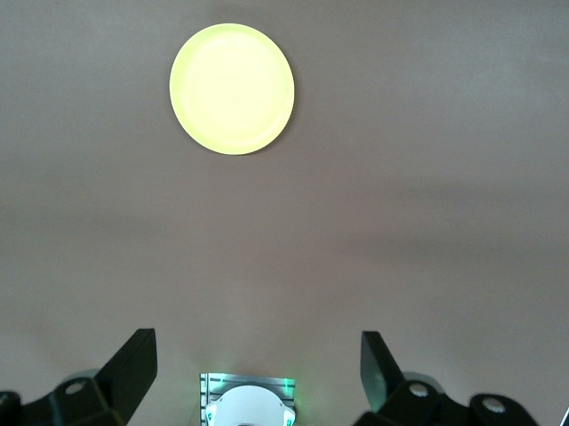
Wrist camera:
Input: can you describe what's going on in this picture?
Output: a yellow-green round plate sits on a plain, greyish-brown surface. two black gripper fingers poke in from the bottom corners, with a white rounded part between them that has teal-lit edges. the rest of the surface looks empty.
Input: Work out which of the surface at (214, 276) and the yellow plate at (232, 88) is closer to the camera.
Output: The yellow plate at (232, 88)
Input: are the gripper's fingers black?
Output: yes, both of the fingers are black.
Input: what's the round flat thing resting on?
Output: it's resting on a plain greyish surface.
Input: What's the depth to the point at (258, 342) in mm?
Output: 680 millimeters
